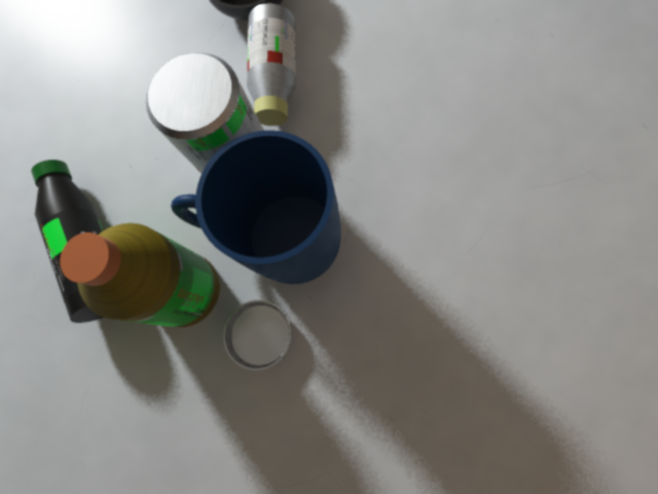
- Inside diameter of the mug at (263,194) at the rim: 8 cm
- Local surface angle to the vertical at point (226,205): 1 degree
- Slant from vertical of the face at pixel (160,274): 36 degrees
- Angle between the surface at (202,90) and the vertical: 90 degrees
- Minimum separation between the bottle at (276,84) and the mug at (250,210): 6 cm
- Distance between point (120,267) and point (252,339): 14 cm
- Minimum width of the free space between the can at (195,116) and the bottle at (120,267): 6 cm
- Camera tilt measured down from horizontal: 76 degrees
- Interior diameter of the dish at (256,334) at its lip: 5 cm
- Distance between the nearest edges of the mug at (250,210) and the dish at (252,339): 2 cm
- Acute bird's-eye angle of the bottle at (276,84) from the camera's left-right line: 89 degrees
